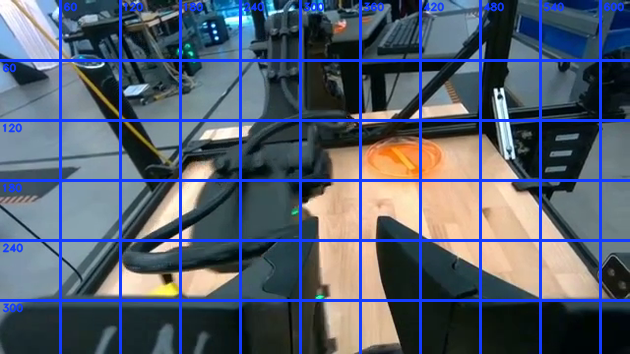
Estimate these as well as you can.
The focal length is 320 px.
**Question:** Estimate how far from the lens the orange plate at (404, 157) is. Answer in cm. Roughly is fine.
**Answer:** 70 centimeters

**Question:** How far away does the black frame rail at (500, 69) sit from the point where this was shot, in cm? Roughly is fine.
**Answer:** 65 centimeters

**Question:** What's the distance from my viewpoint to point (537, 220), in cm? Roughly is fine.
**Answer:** 50 centimeters

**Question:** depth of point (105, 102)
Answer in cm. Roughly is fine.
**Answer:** 124 centimeters

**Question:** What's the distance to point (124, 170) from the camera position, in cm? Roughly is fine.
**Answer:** 273 centimeters

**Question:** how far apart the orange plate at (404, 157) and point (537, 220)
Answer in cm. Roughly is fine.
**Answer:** 28 centimeters

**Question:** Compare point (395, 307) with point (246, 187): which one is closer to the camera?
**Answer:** point (395, 307)

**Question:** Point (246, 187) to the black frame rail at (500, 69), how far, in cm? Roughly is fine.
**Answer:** 66 centimeters

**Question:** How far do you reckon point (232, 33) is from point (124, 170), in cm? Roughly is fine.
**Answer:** 454 centimeters

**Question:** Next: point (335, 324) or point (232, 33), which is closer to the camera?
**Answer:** point (335, 324)

